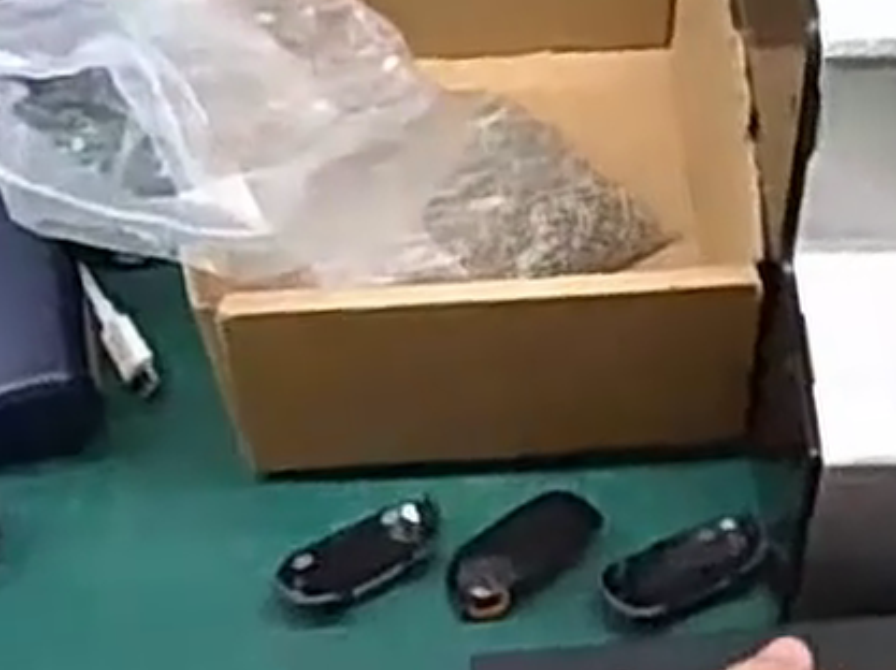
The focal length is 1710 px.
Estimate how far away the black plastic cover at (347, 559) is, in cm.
41.9
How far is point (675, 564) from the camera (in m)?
0.411
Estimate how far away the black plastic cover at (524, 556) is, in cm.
42.1
